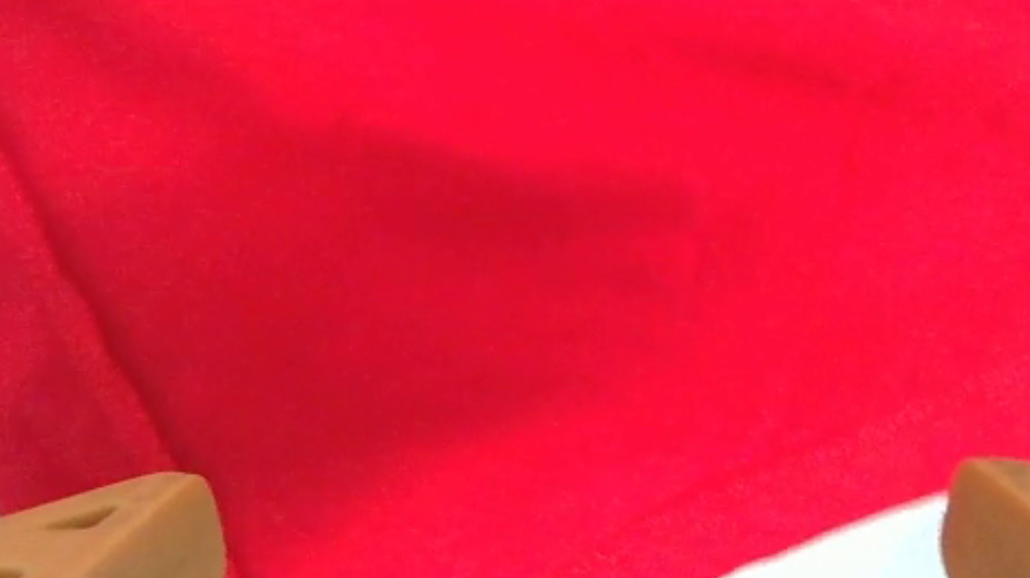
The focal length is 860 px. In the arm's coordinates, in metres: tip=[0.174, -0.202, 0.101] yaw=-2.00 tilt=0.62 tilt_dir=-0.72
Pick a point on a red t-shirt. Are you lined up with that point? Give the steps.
Red t-shirt: pixel (559, 129)
Going straight down, the gripper lands at: (489, 410)
Gap right in the image ≈ 0.014 m
Gap up in the image ≈ 0.059 m
Image right, in the arm's axes = (cos(yaw), sin(yaw)) = (cos(-2.00), sin(-2.00)) = (-0.416, -0.909)
Image up, in the arm's axes = (-sin(yaw), cos(yaw)) = (0.909, -0.416)
Move = gap right · image right + gap up · image up = 0.014 · (-0.416, -0.909) + 0.059 · (0.909, -0.416) = (0.048, -0.037) m
New position = tip + move = (0.174, -0.202) + (0.048, -0.037) = (0.222, -0.239) m
Length of the move = √(0.048² + (-0.037)²) = 0.061 m
Lined up (within 0.02 m)? 0.061 ≥ 0.02, so no
